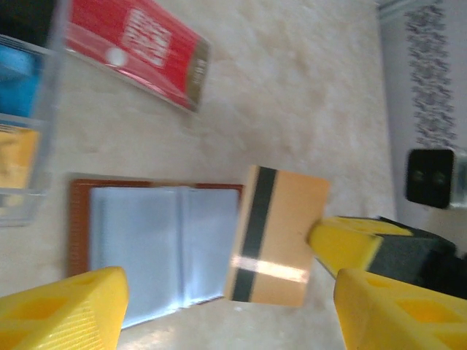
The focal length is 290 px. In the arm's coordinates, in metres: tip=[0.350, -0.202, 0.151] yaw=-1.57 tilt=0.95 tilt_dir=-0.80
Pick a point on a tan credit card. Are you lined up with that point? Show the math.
Tan credit card: pixel (282, 202)
Going straight down, the gripper lands at: (90, 250)
Offset right in the image ~ 0.078 m
Offset up in the image ~ 0.031 m
Image right, in the arm's axes = (cos(yaw), sin(yaw)) = (cos(-1.57), sin(-1.57)) = (0.001, -1.000)
Image up, in the arm's axes = (-sin(yaw), cos(yaw)) = (1.000, 0.001)
Move = offset right * image right + offset up * image up = 0.078 * (0.001, -1.000) + 0.031 * (1.000, 0.001) = (0.031, -0.078) m
Target = tip + move = (0.350, -0.202) + (0.031, -0.078) = (0.381, -0.280) m
Distance to move = sqrt(0.031**2 + (-0.078)**2) = 0.084 m
Lined up (within 0.02 m)? 0.084 >= 0.02, so no
